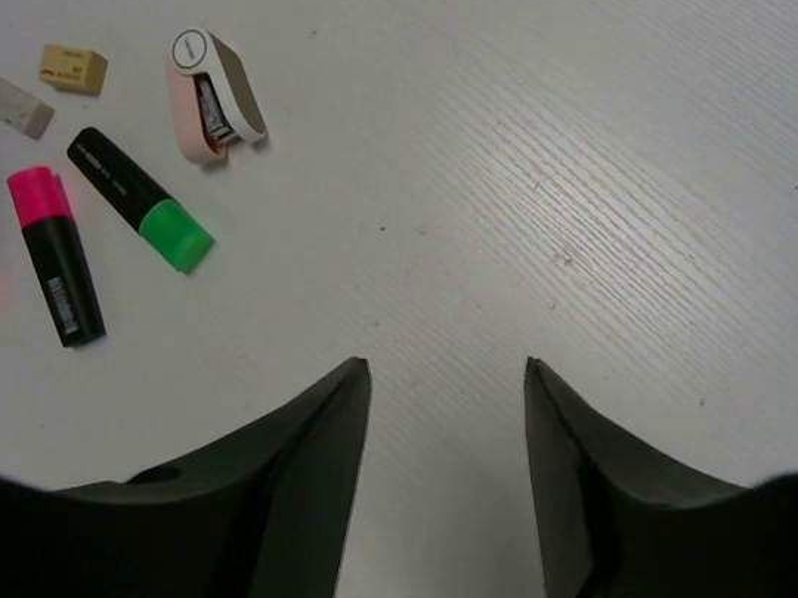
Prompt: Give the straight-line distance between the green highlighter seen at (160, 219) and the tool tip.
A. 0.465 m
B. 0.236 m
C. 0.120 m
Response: B

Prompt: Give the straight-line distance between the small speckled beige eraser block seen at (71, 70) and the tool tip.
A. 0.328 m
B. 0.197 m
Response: A

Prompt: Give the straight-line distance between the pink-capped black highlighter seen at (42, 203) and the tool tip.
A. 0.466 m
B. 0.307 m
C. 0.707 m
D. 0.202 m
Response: B

